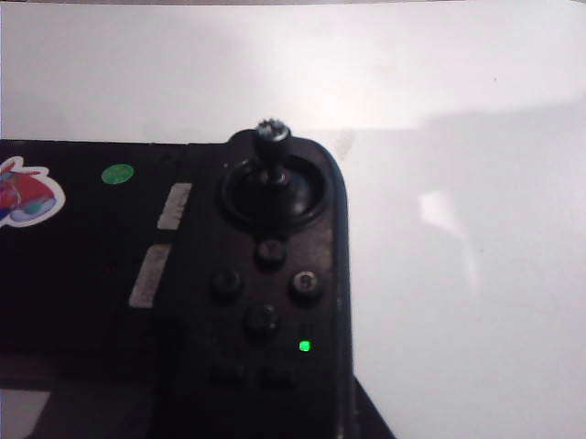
Seen from the wrist camera, the pinkish sticker sits off the gripper axis vertically, at 0.018 metres up.
Seen from the wrist camera, the green light @ x=304, y=345 sits off the gripper axis vertically, at 0.014 metres up.
Seen from the wrist camera, the remote control sits off the gripper axis vertically, at 0.018 metres up.
In the gripper's forward direction, the gap from the tips to the pinkish sticker measures 0.053 metres.
Taken left-right from the claw, the green light @ x=304, y=345 is located 0.010 metres right.
The left-right offset of the pinkish sticker with respect to the end effector is 0.077 metres left.
